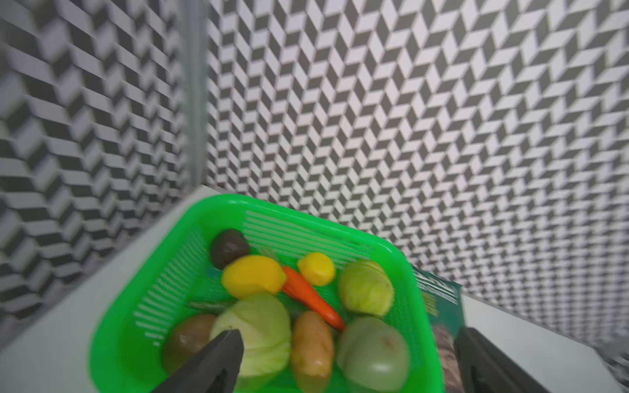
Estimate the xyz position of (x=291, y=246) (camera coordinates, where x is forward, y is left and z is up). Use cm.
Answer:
(43.2, 6.3, -7.9)

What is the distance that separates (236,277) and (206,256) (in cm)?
8.6

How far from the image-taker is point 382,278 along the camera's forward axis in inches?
15.14

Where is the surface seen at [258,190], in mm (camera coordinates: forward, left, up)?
(499, 148, 27)

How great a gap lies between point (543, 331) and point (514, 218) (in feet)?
1.243

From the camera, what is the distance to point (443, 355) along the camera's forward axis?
1.252 feet

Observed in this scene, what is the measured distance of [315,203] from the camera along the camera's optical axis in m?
0.493

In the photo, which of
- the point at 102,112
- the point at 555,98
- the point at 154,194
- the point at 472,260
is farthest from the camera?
the point at 472,260

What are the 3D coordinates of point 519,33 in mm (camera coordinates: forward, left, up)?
(285, -254, 208)

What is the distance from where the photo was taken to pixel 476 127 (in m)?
0.358

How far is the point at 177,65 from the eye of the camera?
0.355 m

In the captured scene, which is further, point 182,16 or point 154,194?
point 154,194

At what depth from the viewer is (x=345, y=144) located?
41.0cm

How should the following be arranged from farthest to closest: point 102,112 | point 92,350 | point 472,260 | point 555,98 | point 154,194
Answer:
point 472,260
point 154,194
point 555,98
point 102,112
point 92,350

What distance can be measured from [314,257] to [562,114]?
449 millimetres

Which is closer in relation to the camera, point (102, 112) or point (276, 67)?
point (102, 112)

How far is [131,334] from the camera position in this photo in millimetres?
226

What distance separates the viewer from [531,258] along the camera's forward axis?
479 mm

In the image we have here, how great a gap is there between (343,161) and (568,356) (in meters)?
0.722

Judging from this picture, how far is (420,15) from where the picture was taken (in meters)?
0.292

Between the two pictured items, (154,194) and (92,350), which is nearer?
(92,350)

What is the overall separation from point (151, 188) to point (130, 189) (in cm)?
4.5

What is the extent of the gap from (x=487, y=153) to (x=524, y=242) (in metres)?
0.227
